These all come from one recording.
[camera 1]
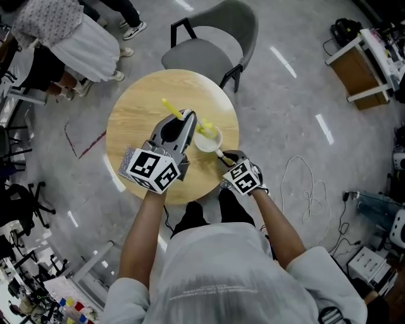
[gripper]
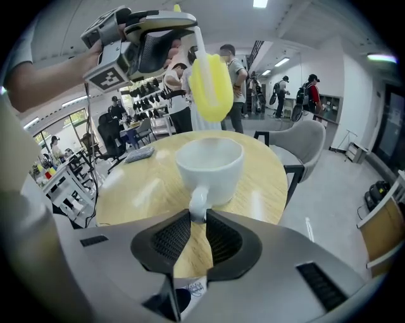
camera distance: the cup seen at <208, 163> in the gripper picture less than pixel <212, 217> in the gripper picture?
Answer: No.
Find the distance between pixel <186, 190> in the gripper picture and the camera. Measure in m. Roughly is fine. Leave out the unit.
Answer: 0.20
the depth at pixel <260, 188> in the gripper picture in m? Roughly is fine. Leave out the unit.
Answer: 0.17
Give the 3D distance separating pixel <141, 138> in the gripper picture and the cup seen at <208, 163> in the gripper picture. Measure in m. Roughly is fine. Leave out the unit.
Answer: 2.66
